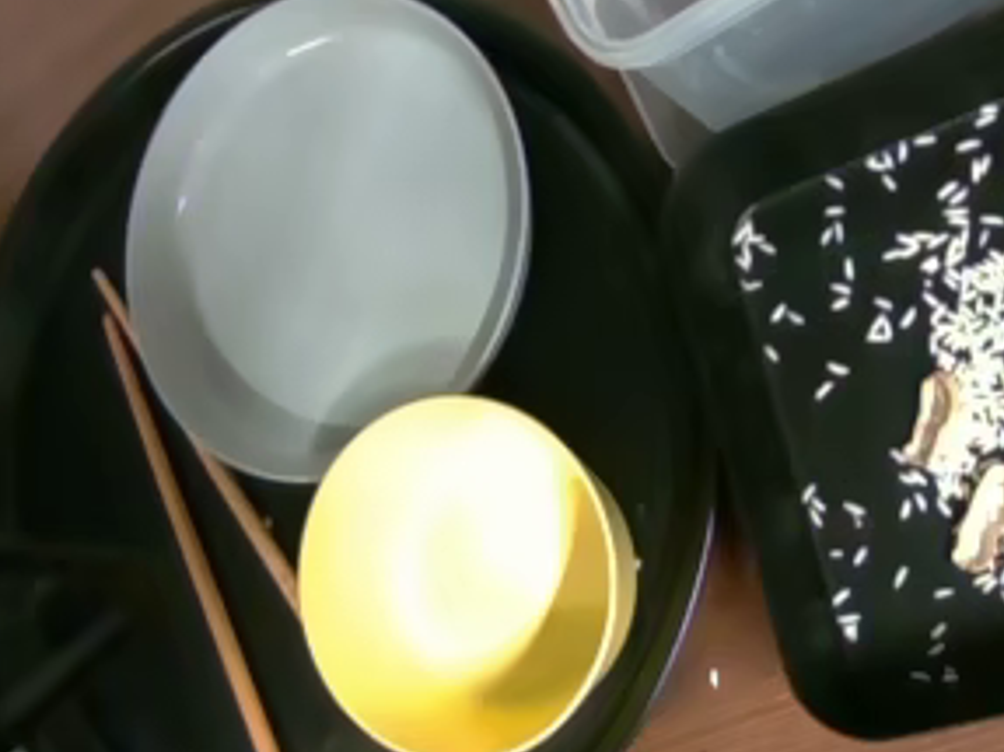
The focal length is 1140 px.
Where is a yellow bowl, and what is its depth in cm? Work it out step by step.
Position in the image: (467, 547)
Edges: (337, 461), (579, 703)
Apparent size = sqrt((579 - 337)^2 + (703 - 461)^2) = 342 px
True size ≈ 11.6 cm
Distance from the camera = focal length * true size / apparent size = 1140 * 11.6 / 342 = 38.7 cm
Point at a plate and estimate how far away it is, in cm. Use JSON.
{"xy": [327, 215], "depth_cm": 44.9}
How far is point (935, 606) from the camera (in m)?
0.349
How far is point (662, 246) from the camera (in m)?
0.358
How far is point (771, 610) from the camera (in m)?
0.352
